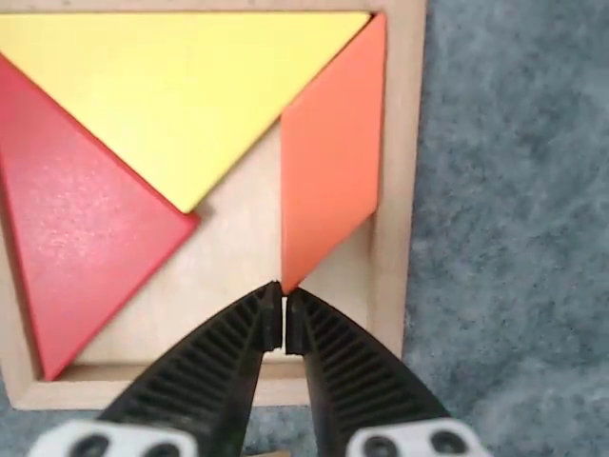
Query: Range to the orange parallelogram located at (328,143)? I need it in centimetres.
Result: 11.2
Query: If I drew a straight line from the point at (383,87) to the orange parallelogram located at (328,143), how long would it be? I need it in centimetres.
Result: 2.0
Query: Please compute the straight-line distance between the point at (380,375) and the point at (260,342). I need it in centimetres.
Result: 3.2
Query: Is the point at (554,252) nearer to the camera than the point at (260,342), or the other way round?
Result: point at (260,342)
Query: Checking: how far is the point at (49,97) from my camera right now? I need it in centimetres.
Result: 10.8
